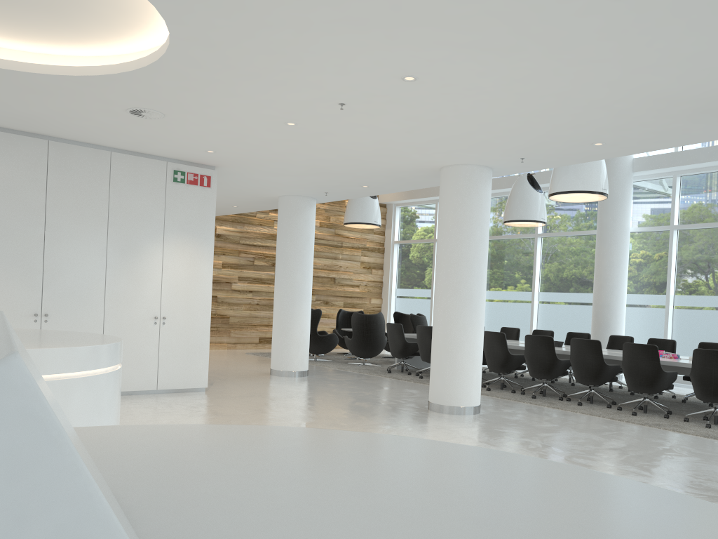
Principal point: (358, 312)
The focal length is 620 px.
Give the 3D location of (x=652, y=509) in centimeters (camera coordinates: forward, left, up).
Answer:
(111, -52, -35)

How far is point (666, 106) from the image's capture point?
5.22 metres

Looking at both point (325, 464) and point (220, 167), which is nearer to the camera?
point (325, 464)

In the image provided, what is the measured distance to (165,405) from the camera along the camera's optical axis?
7.39 meters

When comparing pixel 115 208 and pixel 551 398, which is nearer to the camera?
pixel 115 208

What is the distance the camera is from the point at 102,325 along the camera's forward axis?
304 inches

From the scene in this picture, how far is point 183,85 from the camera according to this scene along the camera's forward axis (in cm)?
530

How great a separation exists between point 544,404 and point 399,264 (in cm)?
1007

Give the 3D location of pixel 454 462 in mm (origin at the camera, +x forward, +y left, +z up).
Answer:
(1371, -210, -330)

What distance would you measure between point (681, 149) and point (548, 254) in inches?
141

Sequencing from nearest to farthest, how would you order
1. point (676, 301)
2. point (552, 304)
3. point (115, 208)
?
point (115, 208)
point (676, 301)
point (552, 304)

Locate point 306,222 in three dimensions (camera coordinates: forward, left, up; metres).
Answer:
(10.66, 0.90, 1.55)

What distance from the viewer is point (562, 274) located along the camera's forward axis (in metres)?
14.6

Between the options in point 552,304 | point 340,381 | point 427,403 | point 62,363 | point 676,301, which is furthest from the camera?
point 552,304

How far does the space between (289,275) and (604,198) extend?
5.16 meters

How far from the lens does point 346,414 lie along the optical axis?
737cm

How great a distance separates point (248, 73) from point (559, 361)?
641 centimetres

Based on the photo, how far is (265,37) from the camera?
4.23 metres

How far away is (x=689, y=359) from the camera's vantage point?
8.91 metres

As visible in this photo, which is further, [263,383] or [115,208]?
[263,383]

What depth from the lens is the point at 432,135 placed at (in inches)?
254

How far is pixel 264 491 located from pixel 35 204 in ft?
23.8

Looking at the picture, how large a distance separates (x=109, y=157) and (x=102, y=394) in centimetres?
473
